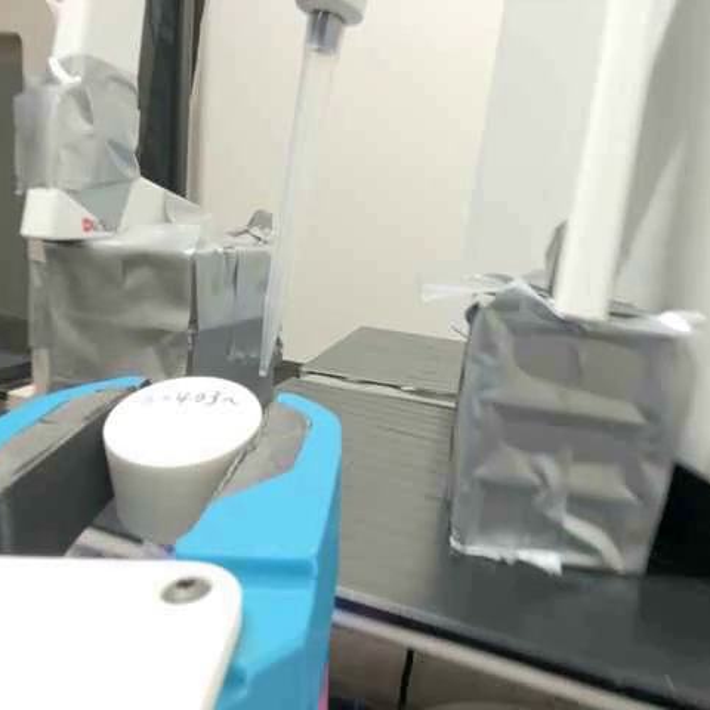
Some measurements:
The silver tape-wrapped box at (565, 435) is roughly 93 millimeters across.
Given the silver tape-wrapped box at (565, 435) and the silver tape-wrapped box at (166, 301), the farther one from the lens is the silver tape-wrapped box at (166, 301).
